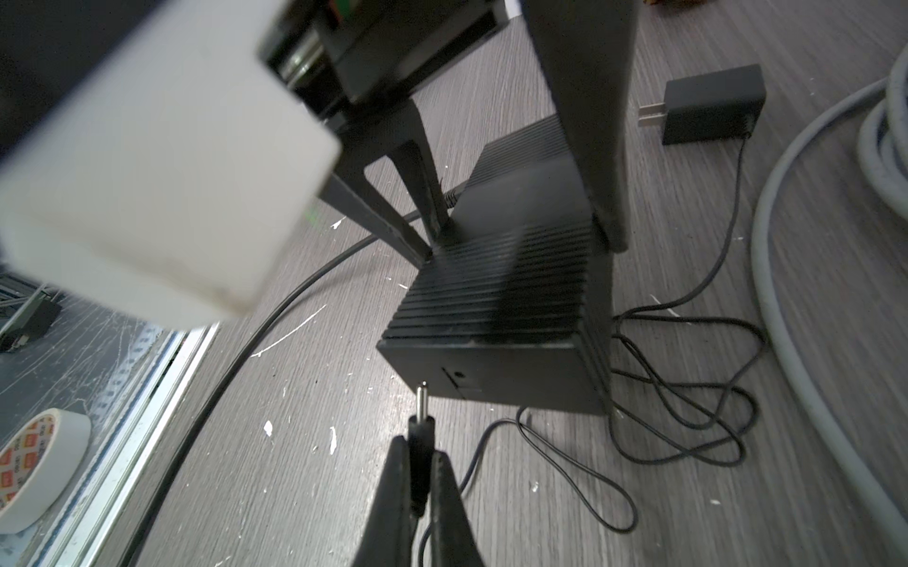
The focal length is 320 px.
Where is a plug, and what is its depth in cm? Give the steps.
Location: (711, 107)
Edge pixels: (695, 75), (708, 140)
Size in pixels = √((708 - 695)² + (140 - 75)²) = 66 px
Physical size ≈ 4.2 cm
Depth = focal length · physical size / size in pixels = 320 · 4.2 / 66 = 20.4 cm
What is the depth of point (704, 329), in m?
0.16
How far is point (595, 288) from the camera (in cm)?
8.4
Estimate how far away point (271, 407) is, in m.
0.24
